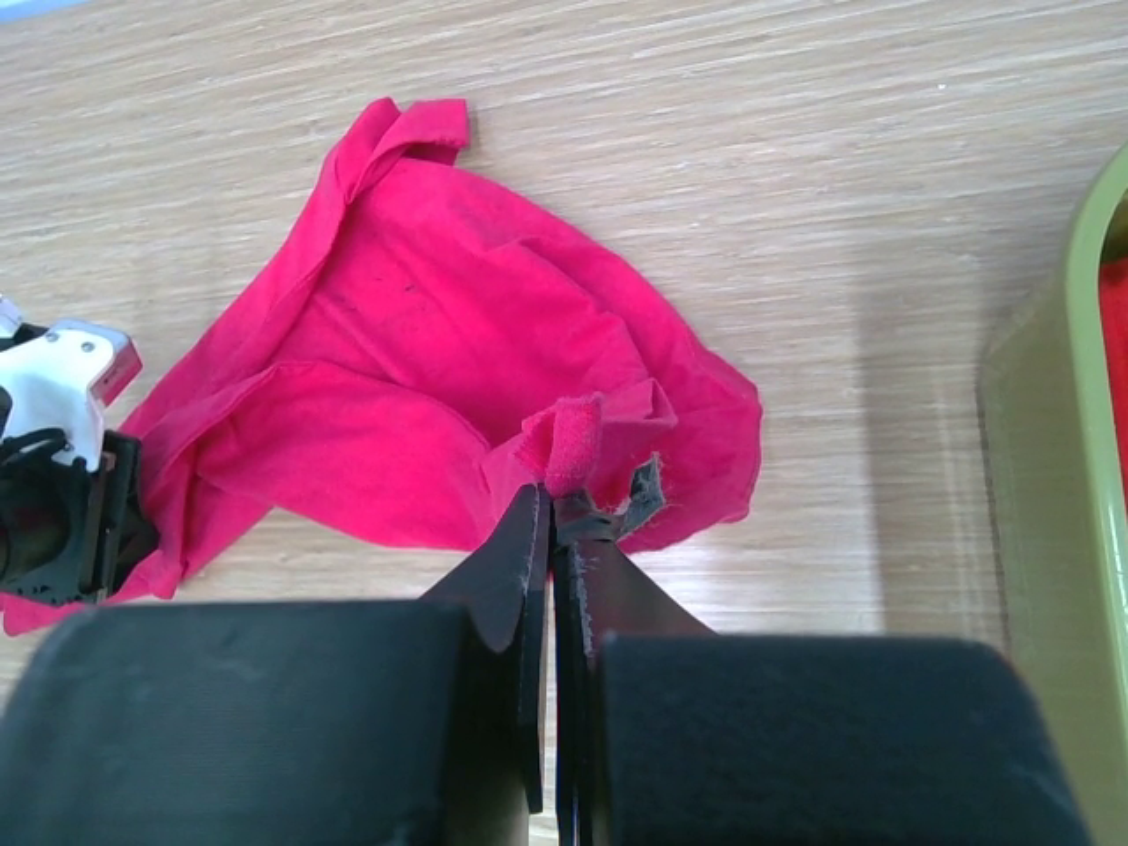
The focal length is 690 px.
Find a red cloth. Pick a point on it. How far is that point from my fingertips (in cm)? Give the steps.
Where the fingertips would meet: at (553, 505), depth ≈ 14.9 cm
Red cloth: at (436, 351), depth ≈ 45.5 cm
Ahead = object depth - fingertip depth = 45.5 - 14.9 = 30.6 cm
Right of the fingertips ≈ -8.3 cm
Down from the fingertips ≈ -6.4 cm
Straight-line distance = √(ahead² + right² + down²) = √(30.6² + (-8.3)² + (-6.4)²) = 32.3 cm
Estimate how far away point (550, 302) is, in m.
0.413
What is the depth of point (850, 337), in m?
0.393
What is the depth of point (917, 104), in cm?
40.3
